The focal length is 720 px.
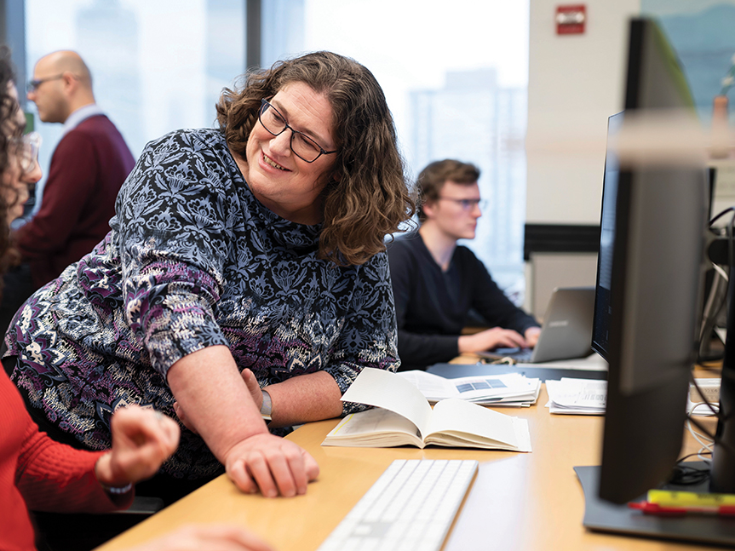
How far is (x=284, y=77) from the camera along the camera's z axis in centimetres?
133

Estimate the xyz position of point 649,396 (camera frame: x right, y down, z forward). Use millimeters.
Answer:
(232, 99, 596)

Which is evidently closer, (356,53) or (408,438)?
(408,438)

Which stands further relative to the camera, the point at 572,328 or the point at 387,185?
the point at 572,328

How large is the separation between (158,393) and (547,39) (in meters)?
2.90

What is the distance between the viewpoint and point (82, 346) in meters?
1.18

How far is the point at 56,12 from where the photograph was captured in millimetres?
4001

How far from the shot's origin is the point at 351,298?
1.33 metres

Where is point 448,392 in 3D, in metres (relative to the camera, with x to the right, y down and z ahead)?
(0.16, 0.23, 1.42)

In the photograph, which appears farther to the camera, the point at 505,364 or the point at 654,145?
the point at 505,364

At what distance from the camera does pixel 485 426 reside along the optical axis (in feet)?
3.69

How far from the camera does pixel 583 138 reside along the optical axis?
0.37 m

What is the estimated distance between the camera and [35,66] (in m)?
3.01

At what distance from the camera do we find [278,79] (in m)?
1.34

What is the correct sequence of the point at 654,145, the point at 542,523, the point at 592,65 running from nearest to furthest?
the point at 654,145 < the point at 542,523 < the point at 592,65

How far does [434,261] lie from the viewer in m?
2.73

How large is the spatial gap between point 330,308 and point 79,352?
1.42ft

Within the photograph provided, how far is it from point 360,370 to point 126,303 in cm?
45

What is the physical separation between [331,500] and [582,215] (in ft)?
9.43

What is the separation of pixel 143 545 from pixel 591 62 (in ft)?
11.1

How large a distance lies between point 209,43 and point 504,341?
2.50 m

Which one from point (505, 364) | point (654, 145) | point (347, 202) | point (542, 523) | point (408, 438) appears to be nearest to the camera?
point (654, 145)

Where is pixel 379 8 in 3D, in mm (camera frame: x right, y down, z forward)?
(62, -1404, 3795)
